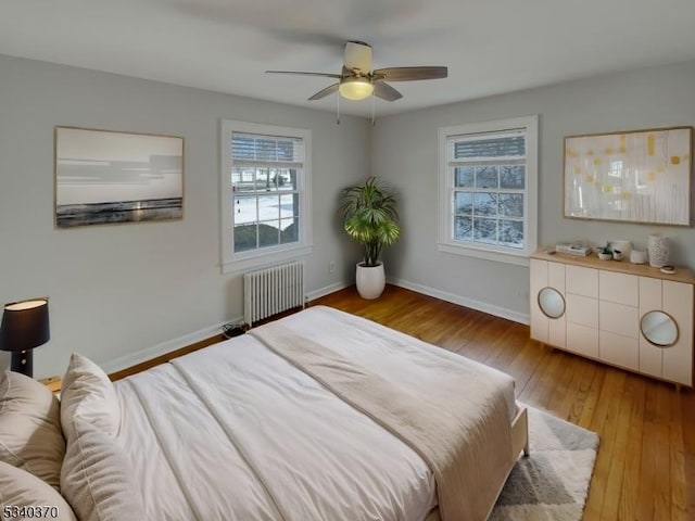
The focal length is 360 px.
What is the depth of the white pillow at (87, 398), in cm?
141.8
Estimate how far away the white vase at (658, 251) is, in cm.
284.6
